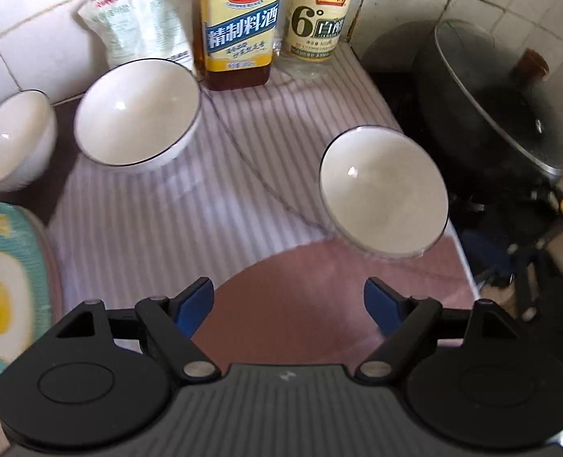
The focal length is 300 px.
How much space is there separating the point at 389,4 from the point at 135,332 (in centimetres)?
43.8

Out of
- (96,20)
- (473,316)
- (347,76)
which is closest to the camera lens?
(473,316)

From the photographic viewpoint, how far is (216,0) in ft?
0.66

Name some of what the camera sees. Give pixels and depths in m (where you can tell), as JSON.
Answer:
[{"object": "small bowl", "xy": [12, 140]}, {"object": "white pouch", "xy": [137, 23], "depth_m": 0.226}, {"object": "larger bowl", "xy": [137, 112], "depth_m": 0.278}]

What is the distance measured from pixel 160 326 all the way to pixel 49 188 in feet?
1.03

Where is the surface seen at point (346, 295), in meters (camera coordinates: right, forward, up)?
(0.065, 0.295, -0.068)

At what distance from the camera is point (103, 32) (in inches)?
8.46

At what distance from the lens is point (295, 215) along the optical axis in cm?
31.9

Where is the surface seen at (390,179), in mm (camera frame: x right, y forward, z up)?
(109, 286, 49)

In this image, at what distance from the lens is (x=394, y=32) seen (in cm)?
35.2

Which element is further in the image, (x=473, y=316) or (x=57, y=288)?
(x=57, y=288)

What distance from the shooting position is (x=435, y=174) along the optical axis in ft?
0.91

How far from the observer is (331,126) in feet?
1.15

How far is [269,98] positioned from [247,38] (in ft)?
0.35

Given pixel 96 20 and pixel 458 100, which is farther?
pixel 458 100

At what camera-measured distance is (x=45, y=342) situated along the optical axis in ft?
0.20

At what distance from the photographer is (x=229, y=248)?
0.967 ft

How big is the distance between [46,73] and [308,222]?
0.35m
